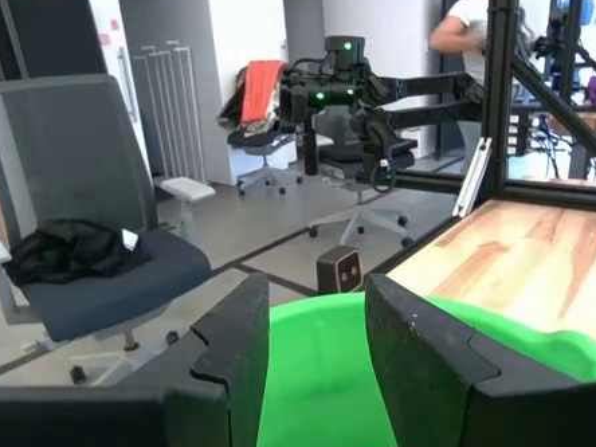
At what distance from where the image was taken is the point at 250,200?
12.271 feet

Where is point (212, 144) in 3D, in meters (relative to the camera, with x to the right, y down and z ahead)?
(-0.839, -0.777, 4.278)

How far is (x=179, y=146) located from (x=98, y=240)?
11.474 ft

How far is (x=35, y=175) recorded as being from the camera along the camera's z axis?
116.7 centimetres

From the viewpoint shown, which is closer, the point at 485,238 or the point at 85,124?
the point at 485,238

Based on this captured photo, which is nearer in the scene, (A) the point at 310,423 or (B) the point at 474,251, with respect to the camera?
(A) the point at 310,423

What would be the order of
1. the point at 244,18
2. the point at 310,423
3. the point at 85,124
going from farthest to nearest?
the point at 244,18 → the point at 85,124 → the point at 310,423

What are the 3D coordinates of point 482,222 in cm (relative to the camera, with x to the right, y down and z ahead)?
(27.6, -0.2, 66.1)

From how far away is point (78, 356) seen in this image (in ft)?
5.600

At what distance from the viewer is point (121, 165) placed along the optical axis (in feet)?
4.232

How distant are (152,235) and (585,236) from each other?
120.8 centimetres

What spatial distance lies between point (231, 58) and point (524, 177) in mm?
3639

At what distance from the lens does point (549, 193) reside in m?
0.744

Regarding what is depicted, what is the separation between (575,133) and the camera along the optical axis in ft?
2.269

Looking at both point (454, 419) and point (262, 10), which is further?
point (262, 10)

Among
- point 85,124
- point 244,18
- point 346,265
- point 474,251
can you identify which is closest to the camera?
point 346,265

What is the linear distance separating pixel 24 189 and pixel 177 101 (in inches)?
132.28

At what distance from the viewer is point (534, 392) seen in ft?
0.164

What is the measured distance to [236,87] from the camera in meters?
4.078

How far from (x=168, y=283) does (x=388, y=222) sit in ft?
6.745

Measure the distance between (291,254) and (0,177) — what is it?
5.620 ft

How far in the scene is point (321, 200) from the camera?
358.1cm

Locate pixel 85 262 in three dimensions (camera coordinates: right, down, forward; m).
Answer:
(-0.575, 0.105, 1.162)
